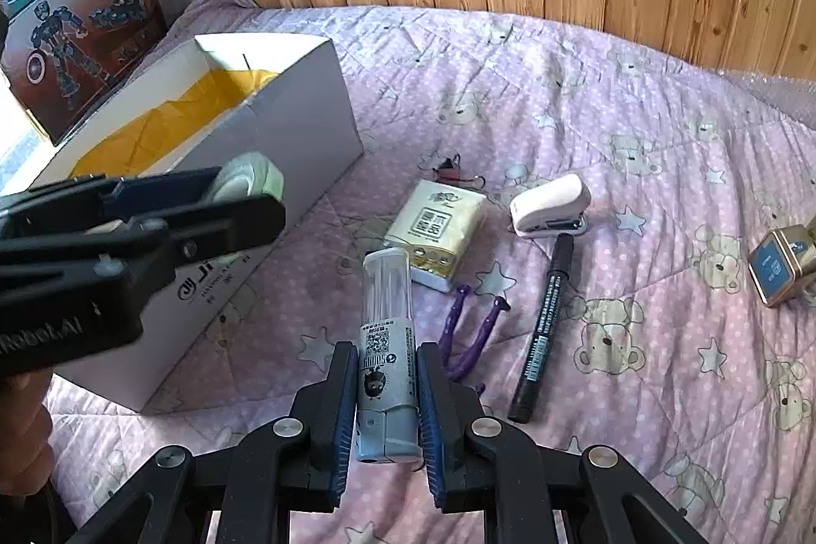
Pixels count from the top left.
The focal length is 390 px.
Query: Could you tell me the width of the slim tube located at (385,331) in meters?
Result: 0.017 m
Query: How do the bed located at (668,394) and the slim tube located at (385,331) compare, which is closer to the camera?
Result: the slim tube
